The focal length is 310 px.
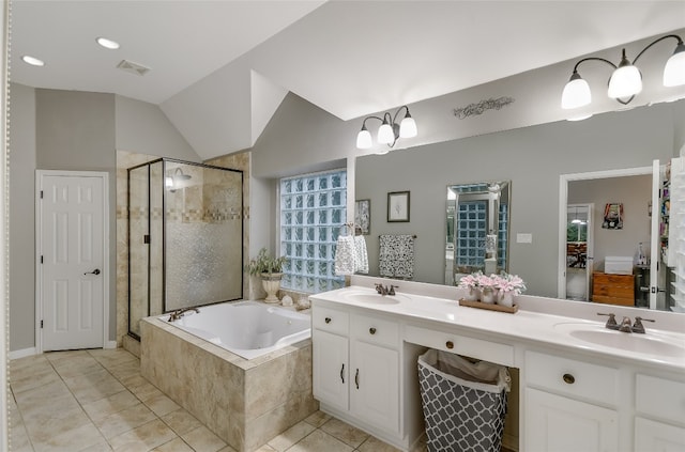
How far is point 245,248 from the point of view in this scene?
3.67 metres

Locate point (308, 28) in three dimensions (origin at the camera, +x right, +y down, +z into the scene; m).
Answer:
(-0.22, -1.31, 2.08)

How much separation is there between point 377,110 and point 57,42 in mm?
2556

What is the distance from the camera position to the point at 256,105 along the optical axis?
3.09 meters

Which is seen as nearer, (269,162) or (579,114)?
(579,114)

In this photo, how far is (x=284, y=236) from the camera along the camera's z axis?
149 inches

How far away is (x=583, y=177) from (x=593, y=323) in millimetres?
768

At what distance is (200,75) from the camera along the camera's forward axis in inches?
117

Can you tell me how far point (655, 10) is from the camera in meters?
1.43

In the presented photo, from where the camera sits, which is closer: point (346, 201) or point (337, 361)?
point (337, 361)

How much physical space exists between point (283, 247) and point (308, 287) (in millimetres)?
625

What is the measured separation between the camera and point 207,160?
4121mm

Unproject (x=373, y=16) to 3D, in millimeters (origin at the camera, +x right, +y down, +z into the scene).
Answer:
(178, -1224, 1829)

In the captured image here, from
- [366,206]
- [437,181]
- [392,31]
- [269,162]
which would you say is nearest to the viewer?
[392,31]

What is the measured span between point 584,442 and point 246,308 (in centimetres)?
286

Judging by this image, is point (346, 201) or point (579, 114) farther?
point (346, 201)

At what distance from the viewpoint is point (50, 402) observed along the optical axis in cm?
236

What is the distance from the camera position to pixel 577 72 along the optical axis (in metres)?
1.71

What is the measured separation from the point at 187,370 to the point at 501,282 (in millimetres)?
2218

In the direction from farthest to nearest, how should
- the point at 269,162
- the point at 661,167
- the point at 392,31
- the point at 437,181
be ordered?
the point at 269,162 > the point at 437,181 > the point at 392,31 > the point at 661,167

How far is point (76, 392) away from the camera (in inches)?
98.4

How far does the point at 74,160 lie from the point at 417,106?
140 inches

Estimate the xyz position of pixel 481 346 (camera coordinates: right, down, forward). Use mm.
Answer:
(688, 600, 1555)
